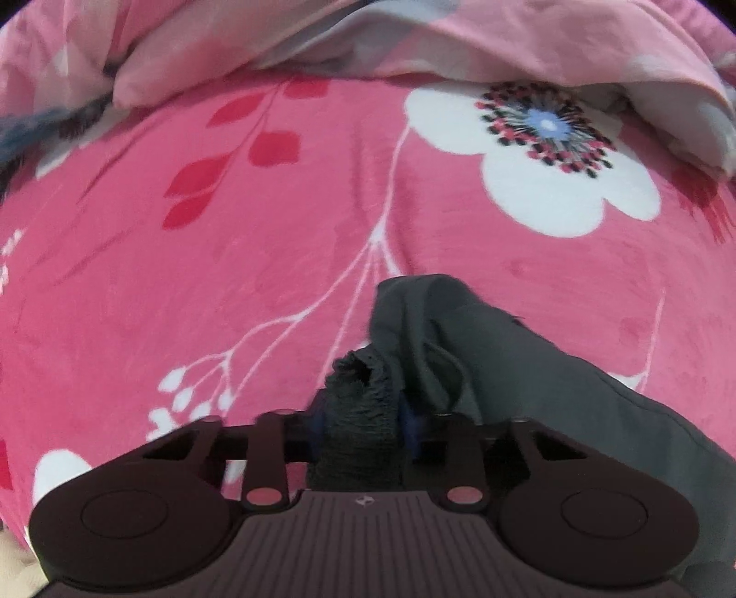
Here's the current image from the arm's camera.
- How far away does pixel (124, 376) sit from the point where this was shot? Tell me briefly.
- Pixel (124, 376) appears at a camera distance of 17.3 cm.
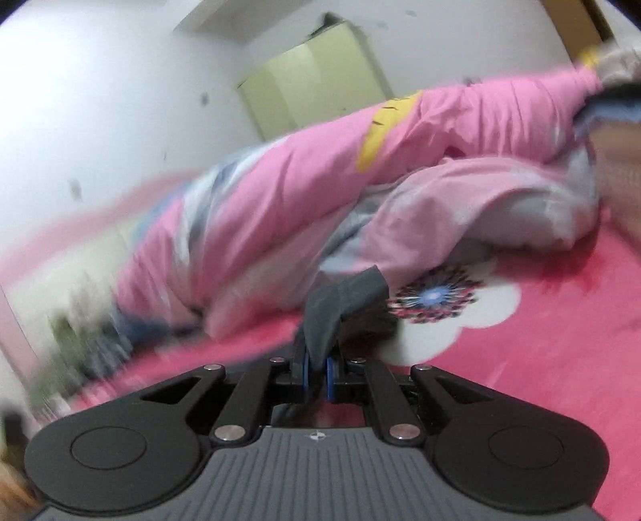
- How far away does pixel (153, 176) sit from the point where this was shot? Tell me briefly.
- Pixel (153, 176) appears at a camera distance of 141.2 cm.
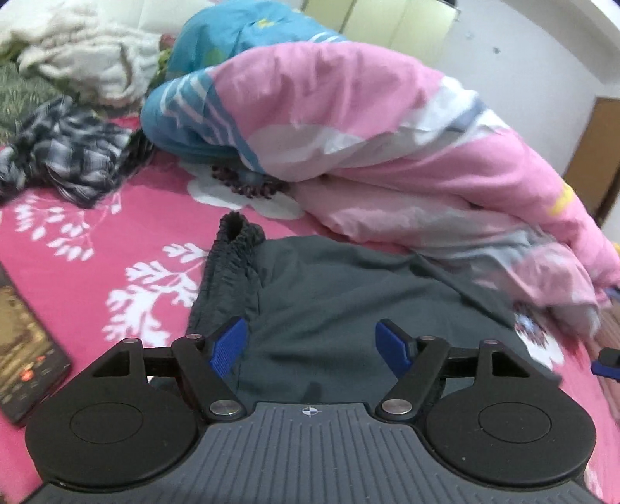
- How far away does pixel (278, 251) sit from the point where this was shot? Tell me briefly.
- Pixel (278, 251) appears at a camera distance of 30.0 cm.
